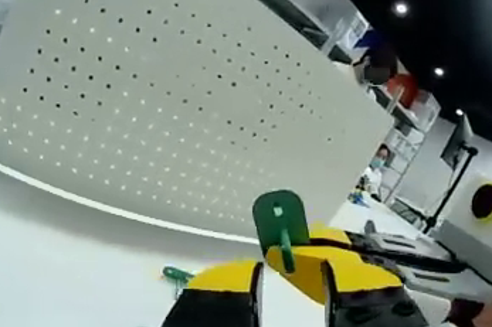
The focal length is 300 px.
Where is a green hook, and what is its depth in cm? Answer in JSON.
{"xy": [280, 224], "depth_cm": 13.4}
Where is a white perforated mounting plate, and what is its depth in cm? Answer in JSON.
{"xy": [166, 99], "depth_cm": 37.1}
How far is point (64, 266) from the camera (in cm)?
23.0
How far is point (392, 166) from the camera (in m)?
4.691
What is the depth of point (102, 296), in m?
0.234
